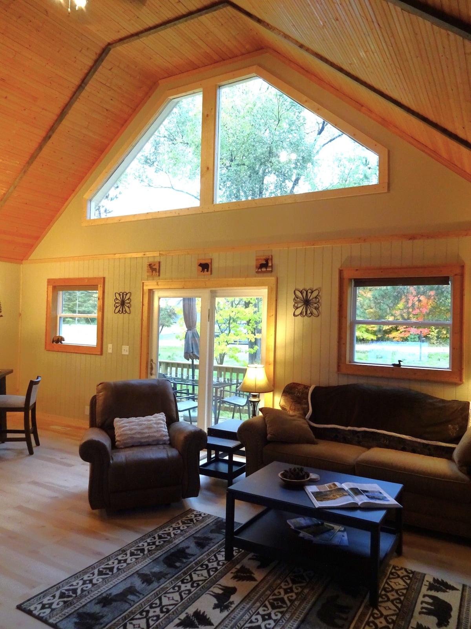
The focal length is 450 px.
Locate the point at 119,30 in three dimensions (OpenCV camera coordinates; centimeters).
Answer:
(-127, -309, 494)

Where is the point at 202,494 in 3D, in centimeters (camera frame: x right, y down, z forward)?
(-29, 158, 400)

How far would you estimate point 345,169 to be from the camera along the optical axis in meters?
4.66

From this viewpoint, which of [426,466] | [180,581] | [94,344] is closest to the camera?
[180,581]

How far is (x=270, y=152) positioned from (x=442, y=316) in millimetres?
2546

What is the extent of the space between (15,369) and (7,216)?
240 cm

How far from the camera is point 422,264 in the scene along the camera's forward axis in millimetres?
4156

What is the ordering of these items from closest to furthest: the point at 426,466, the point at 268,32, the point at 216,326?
the point at 426,466, the point at 268,32, the point at 216,326

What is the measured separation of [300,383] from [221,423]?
888mm

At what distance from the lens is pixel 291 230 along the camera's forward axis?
16.0 feet

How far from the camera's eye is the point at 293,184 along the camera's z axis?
493 centimetres

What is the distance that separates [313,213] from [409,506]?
9.48ft

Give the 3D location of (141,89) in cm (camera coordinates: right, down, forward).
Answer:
(-122, -292, 588)

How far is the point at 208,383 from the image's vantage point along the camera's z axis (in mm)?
5371

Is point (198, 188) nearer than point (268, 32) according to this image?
No

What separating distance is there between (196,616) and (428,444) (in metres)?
2.28

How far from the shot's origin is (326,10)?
9.93 ft

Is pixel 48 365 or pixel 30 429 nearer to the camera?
pixel 30 429

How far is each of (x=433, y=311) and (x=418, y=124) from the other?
5.33 ft

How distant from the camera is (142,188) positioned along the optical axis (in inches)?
237

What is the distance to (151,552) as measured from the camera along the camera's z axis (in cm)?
293

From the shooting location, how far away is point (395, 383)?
167 inches

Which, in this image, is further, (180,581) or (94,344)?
(94,344)
